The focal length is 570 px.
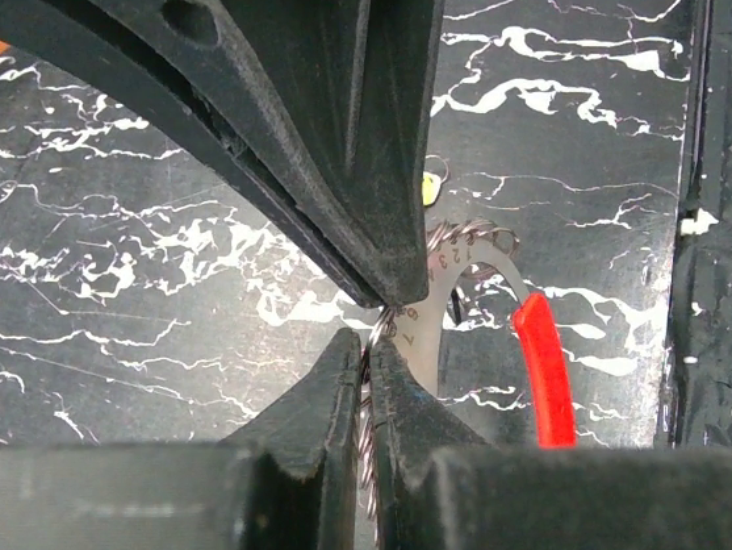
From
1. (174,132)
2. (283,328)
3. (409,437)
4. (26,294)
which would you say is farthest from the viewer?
(26,294)

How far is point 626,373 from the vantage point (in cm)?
26.8

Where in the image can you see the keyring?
(366, 412)

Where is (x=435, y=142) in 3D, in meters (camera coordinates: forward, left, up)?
(0.339, -0.042, 0.079)

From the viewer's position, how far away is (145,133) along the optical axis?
15.93 inches

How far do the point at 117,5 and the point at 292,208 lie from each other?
0.159 ft

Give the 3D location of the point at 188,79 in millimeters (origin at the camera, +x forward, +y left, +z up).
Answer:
(99, 31, 34)

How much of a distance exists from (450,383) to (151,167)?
252mm

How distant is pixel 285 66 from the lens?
110 millimetres

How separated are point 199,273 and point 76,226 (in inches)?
4.29

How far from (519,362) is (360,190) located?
0.615 ft

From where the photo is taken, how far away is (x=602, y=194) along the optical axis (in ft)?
0.988

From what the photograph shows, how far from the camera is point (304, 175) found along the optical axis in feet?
0.361

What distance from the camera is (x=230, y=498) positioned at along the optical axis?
0.031 metres

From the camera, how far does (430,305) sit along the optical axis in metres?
0.160

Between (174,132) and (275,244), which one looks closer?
(174,132)

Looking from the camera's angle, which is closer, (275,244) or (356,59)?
(356,59)

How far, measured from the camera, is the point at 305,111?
0.113 m
